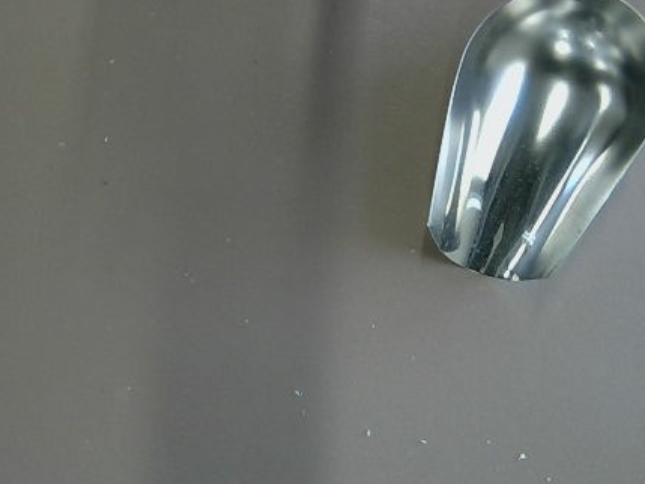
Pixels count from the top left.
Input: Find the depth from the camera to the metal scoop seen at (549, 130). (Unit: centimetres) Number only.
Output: 34.4
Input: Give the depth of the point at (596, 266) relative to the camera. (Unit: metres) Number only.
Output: 0.360
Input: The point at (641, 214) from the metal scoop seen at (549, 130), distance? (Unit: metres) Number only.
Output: 0.070
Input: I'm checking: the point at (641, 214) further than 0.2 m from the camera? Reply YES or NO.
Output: YES
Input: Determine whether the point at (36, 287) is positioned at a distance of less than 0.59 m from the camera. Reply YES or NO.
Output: YES
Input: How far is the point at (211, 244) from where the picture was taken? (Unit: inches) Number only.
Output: 14.9
